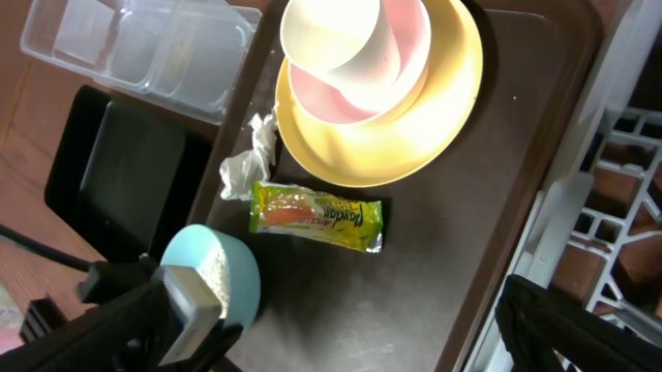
gripper-frame offset to the white cup at (x=338, y=44): 1 cm right; 6 cm up; 17 cm forward
gripper advance to level with the plate at (x=355, y=155): 21 cm
end effector approach distance the white tissue: 23 cm
lateral correction for the plate at (x=355, y=155): 2 cm right
the white tissue offset from gripper (L/R): 8 cm left
